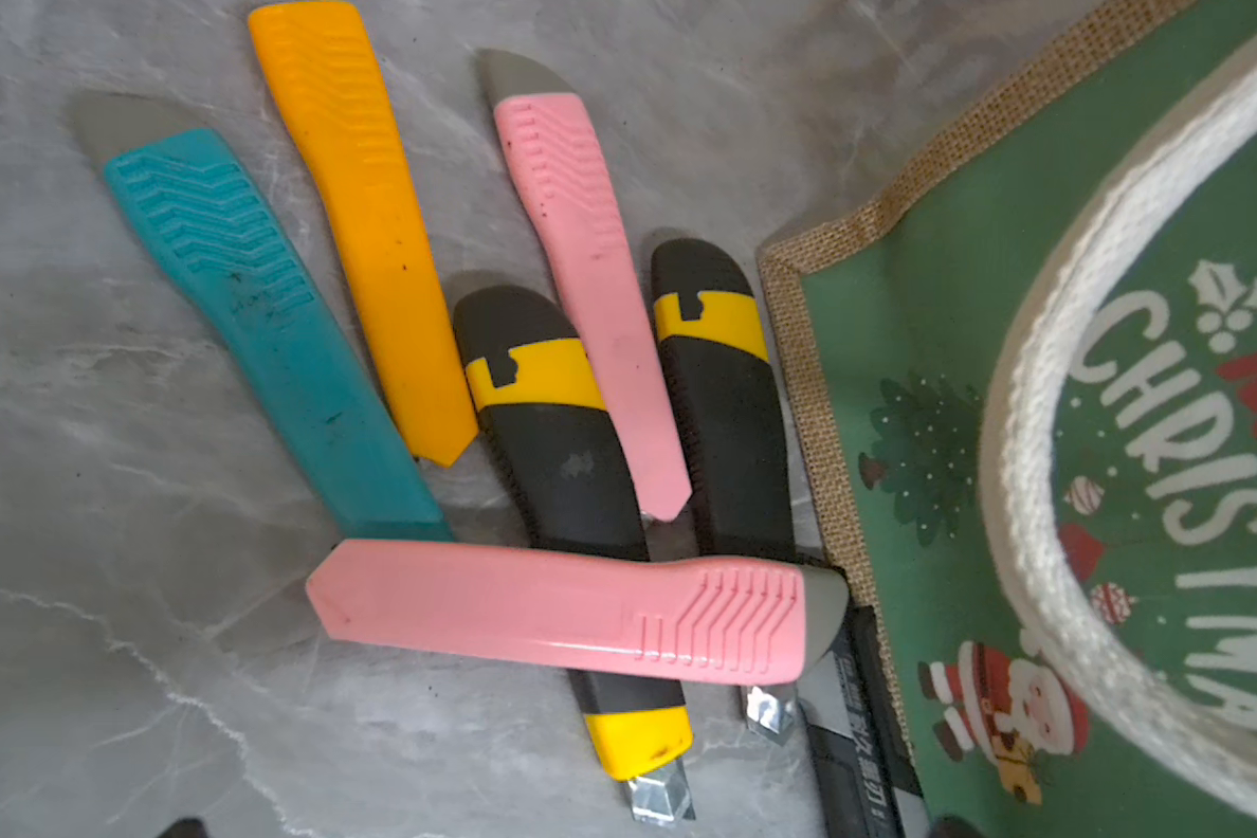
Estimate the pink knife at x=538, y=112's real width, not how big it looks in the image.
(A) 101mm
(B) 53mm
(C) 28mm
C
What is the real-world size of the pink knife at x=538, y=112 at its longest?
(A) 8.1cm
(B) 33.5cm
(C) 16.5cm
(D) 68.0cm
C
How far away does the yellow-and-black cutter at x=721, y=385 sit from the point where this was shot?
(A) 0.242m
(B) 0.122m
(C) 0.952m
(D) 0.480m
A
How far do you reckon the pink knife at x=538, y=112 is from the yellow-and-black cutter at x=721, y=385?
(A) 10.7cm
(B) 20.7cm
A
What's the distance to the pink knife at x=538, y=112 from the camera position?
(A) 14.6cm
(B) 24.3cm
B
